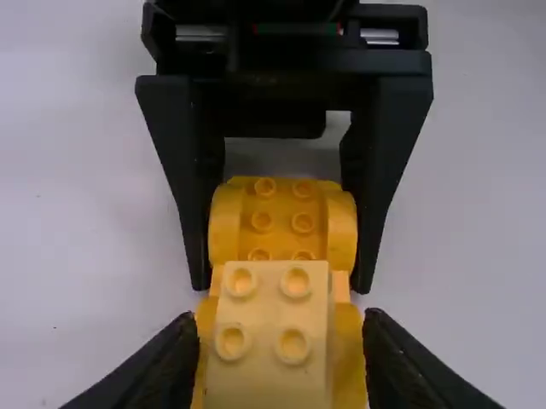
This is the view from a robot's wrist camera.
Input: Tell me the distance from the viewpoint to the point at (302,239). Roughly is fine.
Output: 0.12 metres
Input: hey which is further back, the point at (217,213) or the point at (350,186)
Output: the point at (350,186)
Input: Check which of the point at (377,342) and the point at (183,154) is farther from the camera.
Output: the point at (183,154)
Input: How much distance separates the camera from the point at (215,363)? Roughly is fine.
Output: 0.08 metres
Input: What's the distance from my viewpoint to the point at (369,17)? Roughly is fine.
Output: 0.11 metres
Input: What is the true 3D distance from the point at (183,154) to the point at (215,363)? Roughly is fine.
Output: 0.07 metres
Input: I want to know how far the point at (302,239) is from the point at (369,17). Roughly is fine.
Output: 0.08 metres
